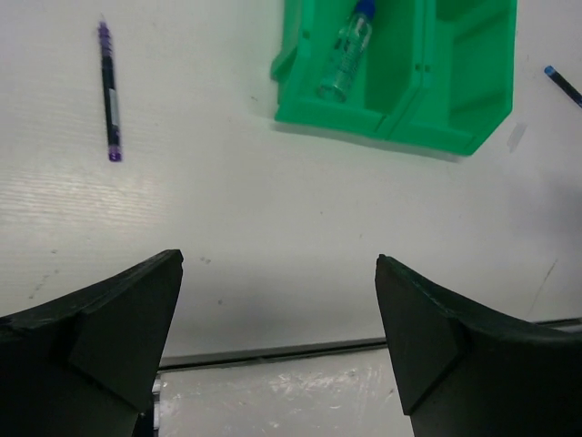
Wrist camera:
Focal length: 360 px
[request] The gripper needs to line up with the bottle; what side-to-side move does that take?
A) 6.6 cm right
B) 6.6 cm left
[reply] A)
[request] How far ahead, along the approach direction, is the dark pen at x=107, y=73 from the gripper fingers?
A) 3.4 cm
B) 10.9 cm
C) 19.6 cm
D) 6.1 cm
[reply] C)
[request] If you want to line up with the dark pen at x=107, y=73, is it a left or a right move?
A) right
B) left
[reply] B)
[request] What's the remaining forward stroke to the bottle?
A) 49.5 cm
B) 28.8 cm
[reply] B)
